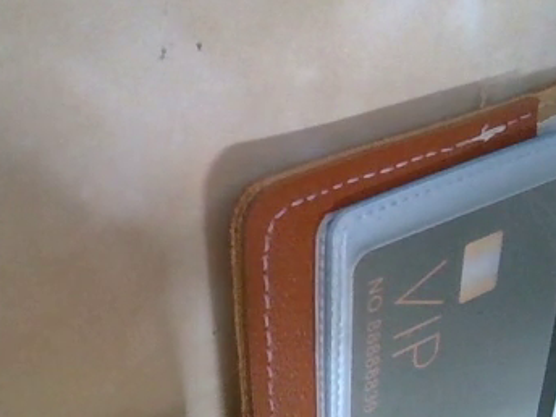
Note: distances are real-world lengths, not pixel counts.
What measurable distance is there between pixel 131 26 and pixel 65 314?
1.35 inches

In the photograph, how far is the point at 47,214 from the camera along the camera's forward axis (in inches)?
2.68

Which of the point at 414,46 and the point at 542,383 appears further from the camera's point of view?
the point at 542,383

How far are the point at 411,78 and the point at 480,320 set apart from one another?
0.045m

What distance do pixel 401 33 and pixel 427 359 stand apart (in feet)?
0.171

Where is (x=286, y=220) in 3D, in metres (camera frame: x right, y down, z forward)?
(0.001, 0.002, 0.083)

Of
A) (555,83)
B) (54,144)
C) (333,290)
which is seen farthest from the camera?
(555,83)

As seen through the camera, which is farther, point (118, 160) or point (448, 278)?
point (448, 278)

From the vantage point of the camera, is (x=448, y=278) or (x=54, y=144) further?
(x=448, y=278)

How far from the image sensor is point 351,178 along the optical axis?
0.288ft

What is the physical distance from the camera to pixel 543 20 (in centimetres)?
11.0

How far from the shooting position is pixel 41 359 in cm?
7.3

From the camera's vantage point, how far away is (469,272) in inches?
4.20

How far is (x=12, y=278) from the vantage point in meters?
0.068

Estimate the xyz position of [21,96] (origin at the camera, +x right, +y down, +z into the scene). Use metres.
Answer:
(-0.026, -0.012, 0.062)

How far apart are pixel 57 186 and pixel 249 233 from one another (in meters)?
0.025

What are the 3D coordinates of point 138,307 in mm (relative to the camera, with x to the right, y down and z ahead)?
(-18, 13, 80)

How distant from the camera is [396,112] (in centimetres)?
9.7

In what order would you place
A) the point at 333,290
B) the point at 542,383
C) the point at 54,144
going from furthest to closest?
the point at 542,383 → the point at 333,290 → the point at 54,144

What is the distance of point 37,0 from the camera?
60 millimetres

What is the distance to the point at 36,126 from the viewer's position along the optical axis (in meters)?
0.064

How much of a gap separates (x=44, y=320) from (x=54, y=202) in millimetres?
15
